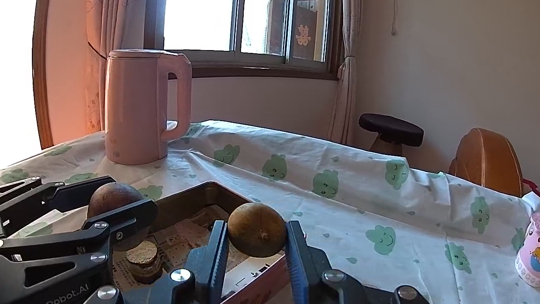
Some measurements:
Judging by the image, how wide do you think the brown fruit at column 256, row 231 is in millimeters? About 27 mm, judging by the image.
